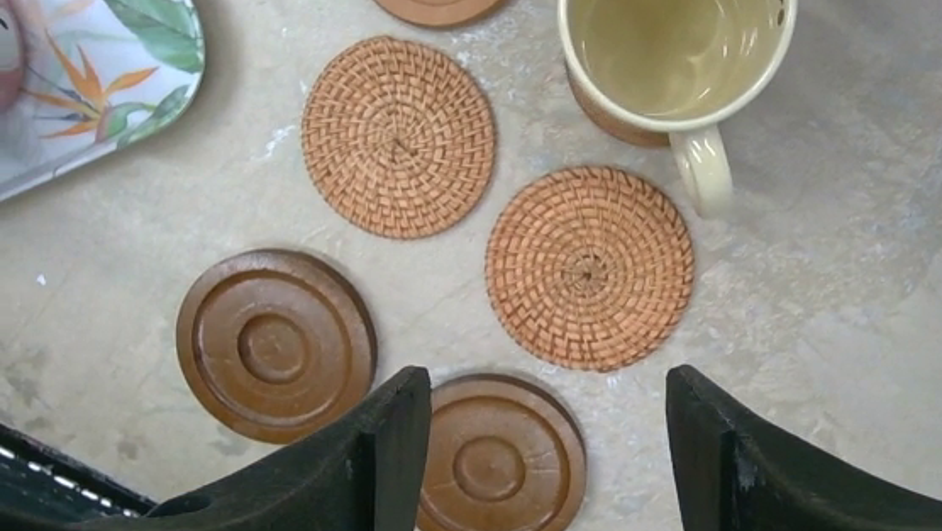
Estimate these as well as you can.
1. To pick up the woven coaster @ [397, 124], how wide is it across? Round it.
10 centimetres
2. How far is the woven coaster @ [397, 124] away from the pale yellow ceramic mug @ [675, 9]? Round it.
14 centimetres
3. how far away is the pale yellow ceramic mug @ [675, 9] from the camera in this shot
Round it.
31 centimetres
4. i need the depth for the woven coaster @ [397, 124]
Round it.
33 centimetres
